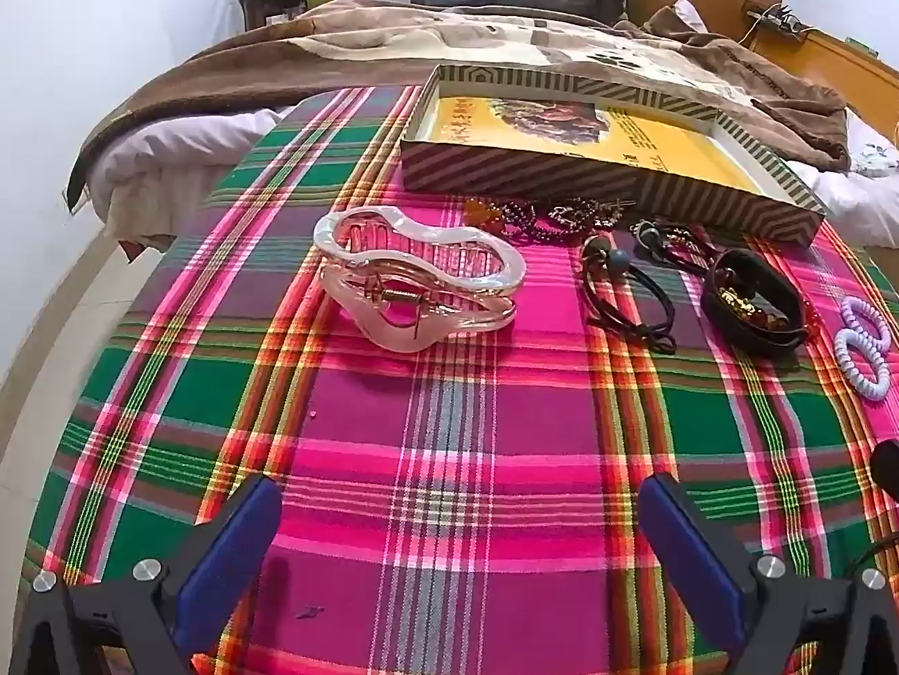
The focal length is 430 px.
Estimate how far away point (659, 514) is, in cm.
9.8
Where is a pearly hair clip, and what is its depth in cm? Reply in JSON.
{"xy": [414, 283], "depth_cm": 15.9}
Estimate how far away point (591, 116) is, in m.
0.37
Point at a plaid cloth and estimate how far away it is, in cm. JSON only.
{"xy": [495, 617], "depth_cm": 11.1}
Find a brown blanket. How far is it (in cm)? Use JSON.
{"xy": [352, 42], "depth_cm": 63.8}
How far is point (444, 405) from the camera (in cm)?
16.0
